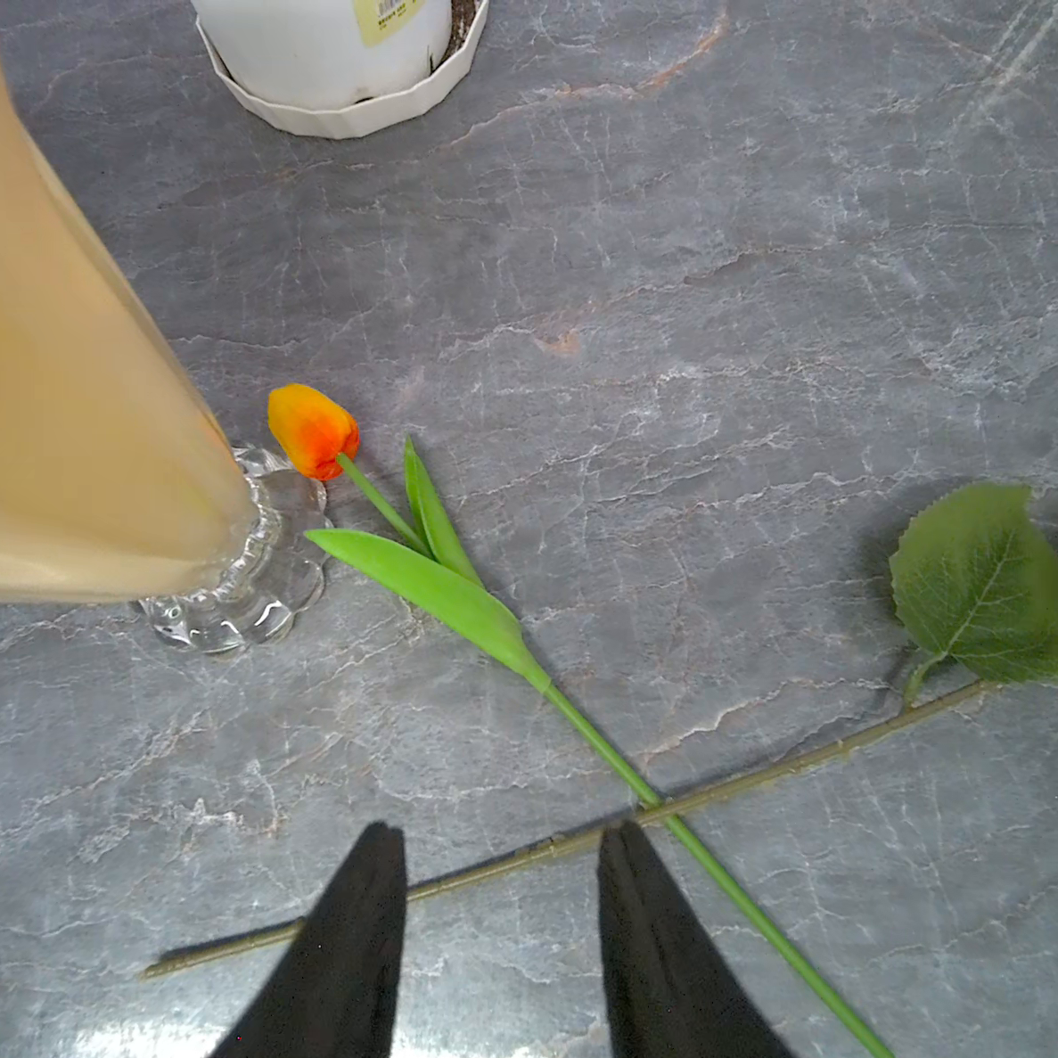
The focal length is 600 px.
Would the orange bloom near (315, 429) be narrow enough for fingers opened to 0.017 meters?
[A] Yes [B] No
[B]
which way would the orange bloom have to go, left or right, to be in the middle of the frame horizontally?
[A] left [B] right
[B]
